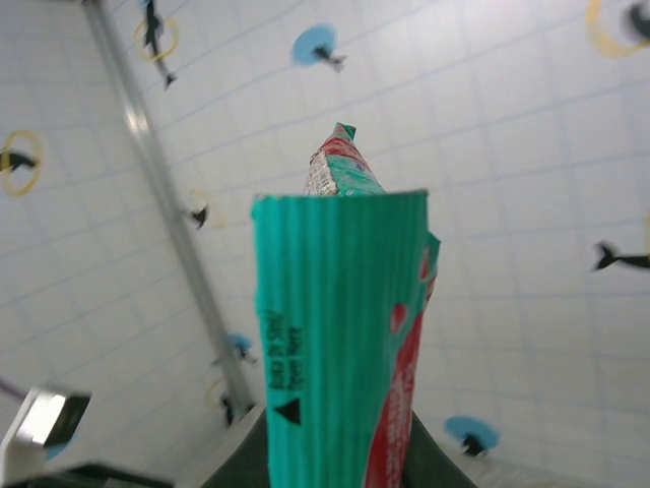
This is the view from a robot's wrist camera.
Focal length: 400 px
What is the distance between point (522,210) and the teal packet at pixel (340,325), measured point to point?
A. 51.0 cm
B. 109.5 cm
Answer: A
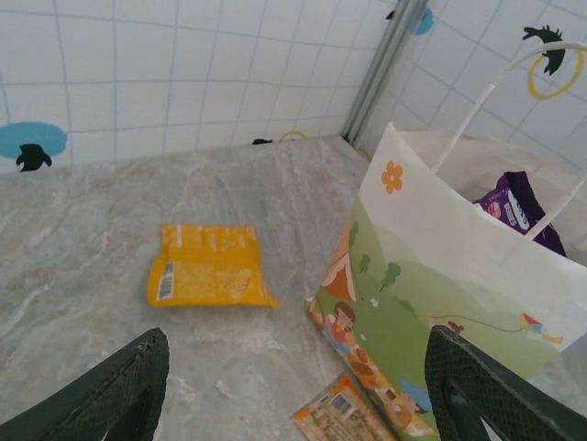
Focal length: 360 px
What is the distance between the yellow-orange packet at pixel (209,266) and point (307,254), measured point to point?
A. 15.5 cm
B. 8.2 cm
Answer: A
